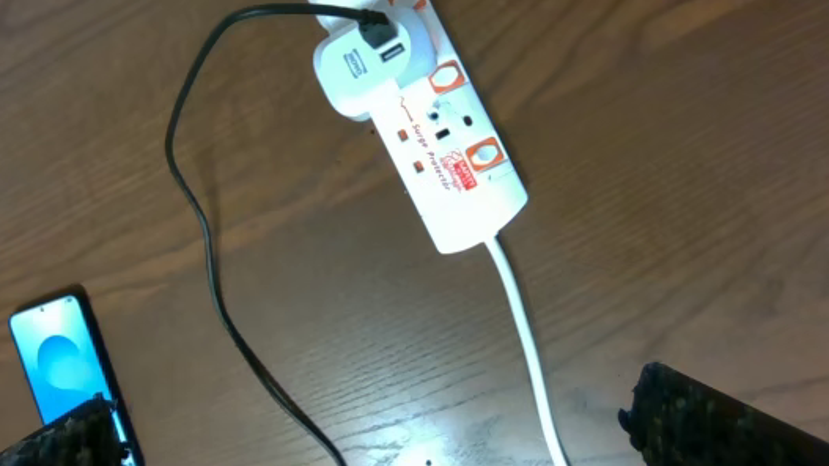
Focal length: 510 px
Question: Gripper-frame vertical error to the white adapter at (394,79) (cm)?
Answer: up 3.4

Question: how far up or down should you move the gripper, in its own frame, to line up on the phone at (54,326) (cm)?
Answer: down 16.0

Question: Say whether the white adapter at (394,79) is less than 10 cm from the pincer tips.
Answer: No.

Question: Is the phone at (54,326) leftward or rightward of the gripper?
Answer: left

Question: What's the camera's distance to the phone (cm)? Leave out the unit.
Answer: 40.5

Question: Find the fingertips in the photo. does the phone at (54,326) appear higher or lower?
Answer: Higher.

